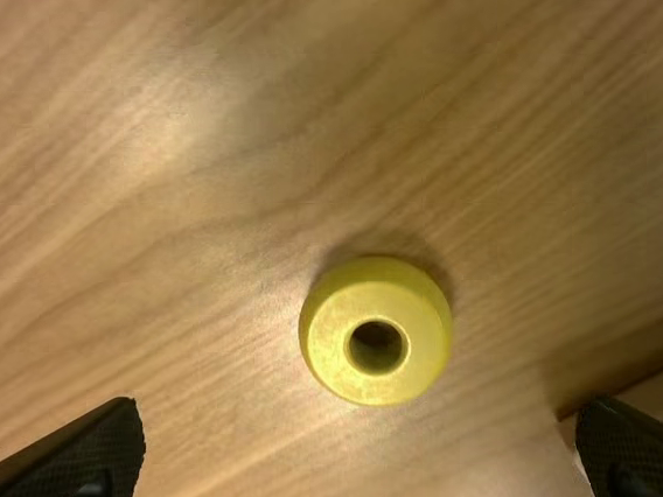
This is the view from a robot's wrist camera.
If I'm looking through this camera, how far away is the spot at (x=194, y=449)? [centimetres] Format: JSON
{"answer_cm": 17.8}
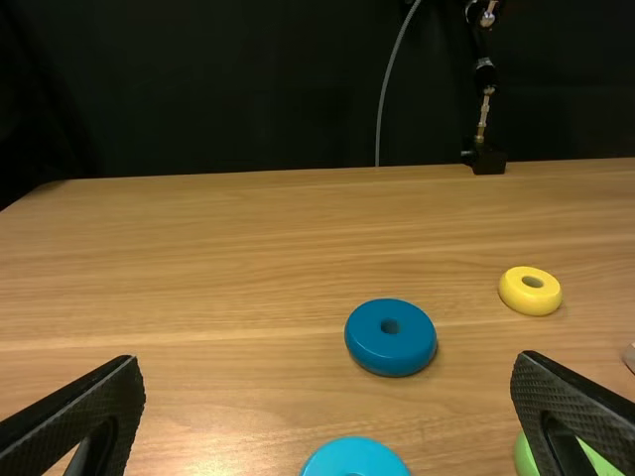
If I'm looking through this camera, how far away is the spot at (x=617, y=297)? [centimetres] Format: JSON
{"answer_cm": 33.4}
